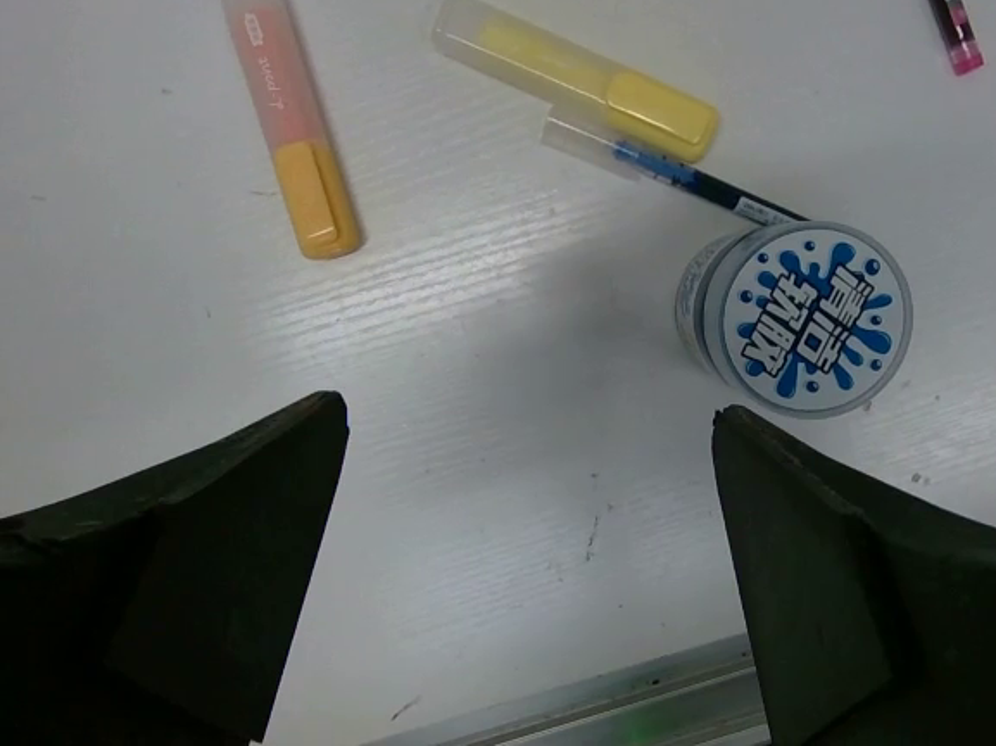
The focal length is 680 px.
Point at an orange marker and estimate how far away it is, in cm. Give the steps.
Location: (320, 209)
Opposite edges: (260, 119), (316, 101)
Size in pixels = √((316 - 260)² + (119 - 101)²) = 59 px
True size ≈ 2.3 cm
Distance = focal length × true size / size in pixels = 680 × 2.3 / 59 = 26.5 cm
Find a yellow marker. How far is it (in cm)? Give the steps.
Location: (480, 37)
Opposite edges: (437, 17), (710, 139)
Size in pixels = √((710 - 437)² + (139 - 17)²) = 299 px
True size ≈ 11.8 cm
Distance = focal length × true size / size in pixels = 680 × 11.8 / 299 = 26.8 cm
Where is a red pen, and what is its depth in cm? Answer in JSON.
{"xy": [960, 42], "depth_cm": 26.8}
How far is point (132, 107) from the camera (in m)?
0.277
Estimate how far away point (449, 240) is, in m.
0.281
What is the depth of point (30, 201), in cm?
28.1
